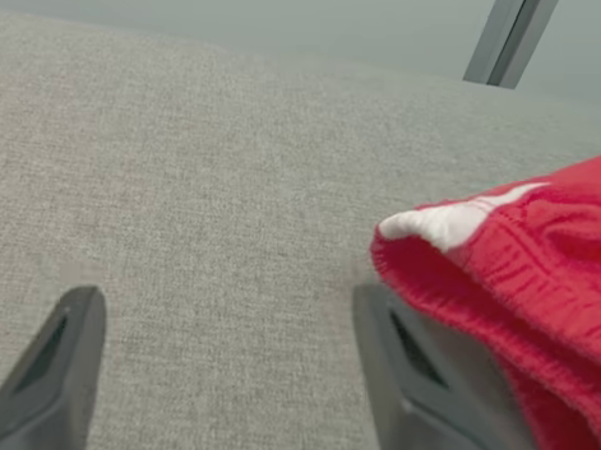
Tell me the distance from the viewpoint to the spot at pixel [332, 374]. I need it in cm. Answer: ~17.2 centimetres
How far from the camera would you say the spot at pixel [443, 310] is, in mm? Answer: ~174 millimetres
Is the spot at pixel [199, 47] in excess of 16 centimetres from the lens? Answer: Yep
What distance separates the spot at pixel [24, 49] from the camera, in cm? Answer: ~30.5 centimetres
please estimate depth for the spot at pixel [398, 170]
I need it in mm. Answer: ~268 millimetres
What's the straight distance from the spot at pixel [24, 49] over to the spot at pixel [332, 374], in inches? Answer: ~9.3 inches
